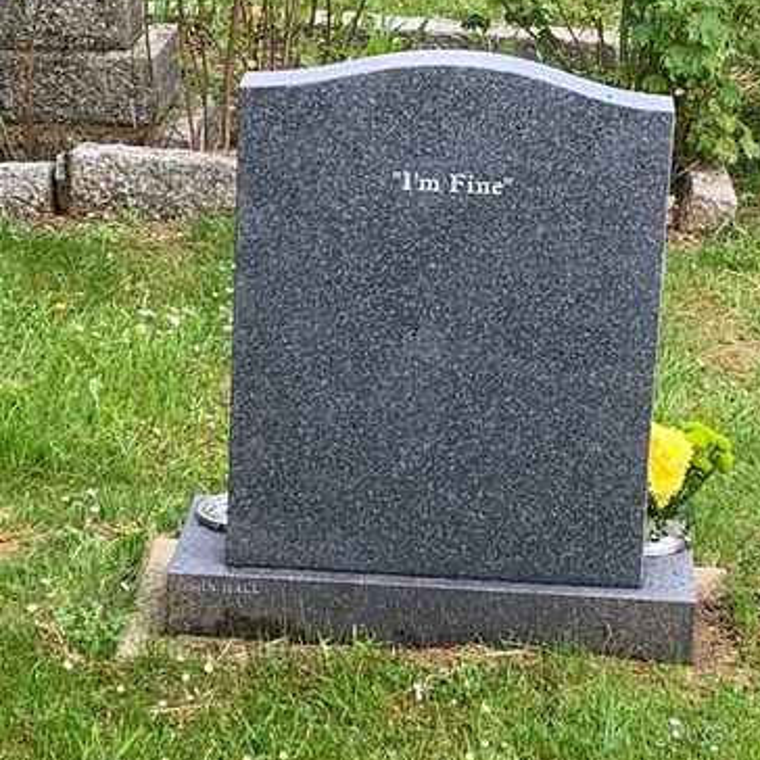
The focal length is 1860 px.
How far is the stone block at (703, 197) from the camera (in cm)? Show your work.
Opposite edges: (707, 168), (707, 233)
Real size: about 20.3 cm
Size in pixels = 233 - 168 = 65 px
Distance = focal length * real size / size in pixels = 1860 * 20.3 / 65 = 580.9 cm
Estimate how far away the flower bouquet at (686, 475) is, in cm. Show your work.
Opposite edges: (675, 425), (673, 550)
Real size: about 24.6 cm
Size in pixels = sqrt((675 - 673)^2 + (550 - 425)^2) = 125 px
Distance = focal length * real size / size in pixels = 1860 * 24.6 / 125 = 366.0 cm
